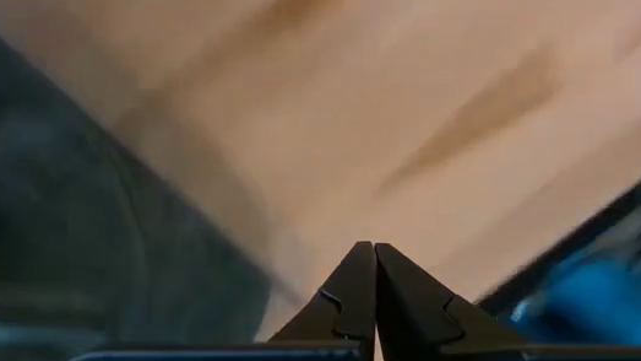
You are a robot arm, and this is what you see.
Q1. please estimate depth for the surface at 365,166
Reply in plain English.
A1. Around 20.5 centimetres.

Q2. Can you tell how far the dark grey mass at 58,241 is from the camera? Reply in plain English.
A2. I'd say 18.2 centimetres.

Q3. Is the surface at 228,209 set back farther from the camera than the surface at 447,213? Answer yes or no.
A3. no

Q4. Checking: how far is the surface at 28,213 from my camera right now? Reply in plain English.
A4. It's about 17.5 centimetres away.

Q5. Give me the direct distance from the surface at 365,166 to the surface at 304,5. Reply in plain English.
A5. 8.1 centimetres or so.

Q6. closest to cam between the surface at 511,7 and the surface at 558,174? Reply in plain English.
A6. It looks like the surface at 511,7 is nearer.

Q7. How far is the surface at 304,5 from where the picture was taken? Reply in plain English.
A7. About 17.0 centimetres from the camera.

